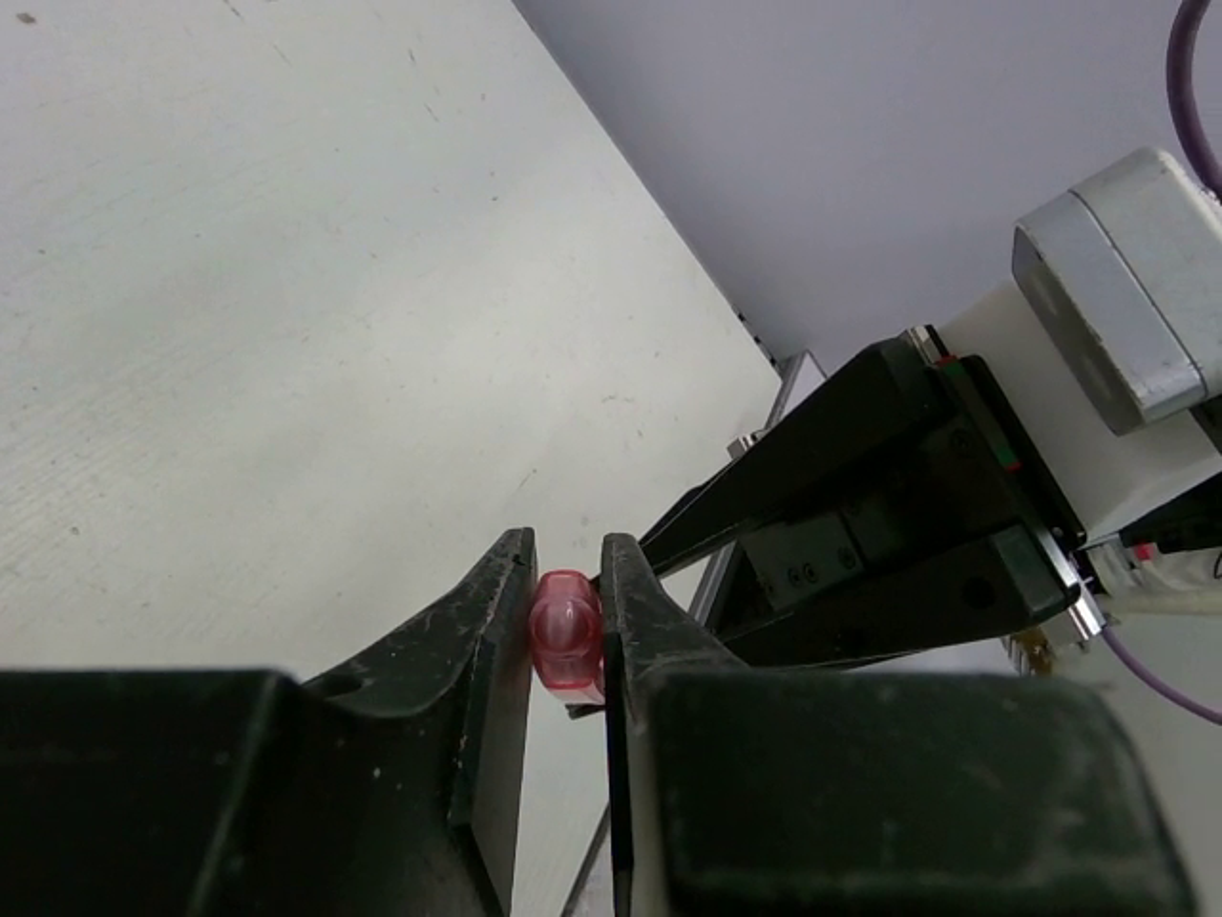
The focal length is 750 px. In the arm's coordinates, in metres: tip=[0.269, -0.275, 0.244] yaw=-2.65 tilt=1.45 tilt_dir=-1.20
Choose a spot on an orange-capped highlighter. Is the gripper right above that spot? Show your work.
Orange-capped highlighter: at (566, 612)
Where the gripper would land: (184, 712)
Gap right in the image ≈ -0.014 m (as if seen from straight overhead; perspective puts the point's pixel right of the landing spot)
Gap up in the image ≈ -0.019 m (as if seen from straight overhead; perspective puts the point's pixel above the landing spot)
Image right, in the arm's axes = (cos(yaw), sin(yaw)) = (cos(-2.65), sin(-2.65)) = (-0.882, -0.472)
Image up, in the arm's axes = (-sin(yaw), cos(yaw)) = (0.472, -0.882)
Move = gap right × image right + gap up × image up = -0.014 × (-0.882, -0.472) + (-0.019) × (0.472, -0.882) = (0.003, 0.023) m
Target = tip + move = (0.269, -0.275) + (0.003, 0.023) = (0.272, -0.252) m
Distance to move = √(0.003² + 0.023²) = 0.023 m
Lined up (within 0.02 m)? 0.023 ≥ 0.02, so no
